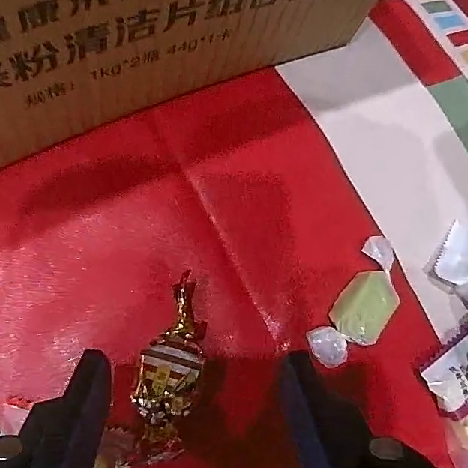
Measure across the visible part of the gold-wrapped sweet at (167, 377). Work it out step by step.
True span ≈ 6.2 cm
Edge pixels: (149, 461), (190, 279)
Span in pixels = √((190 - 149)² + (461 - 279)²) = 187 px
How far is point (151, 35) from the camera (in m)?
0.128
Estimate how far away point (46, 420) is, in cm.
8.8
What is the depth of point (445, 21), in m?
0.219
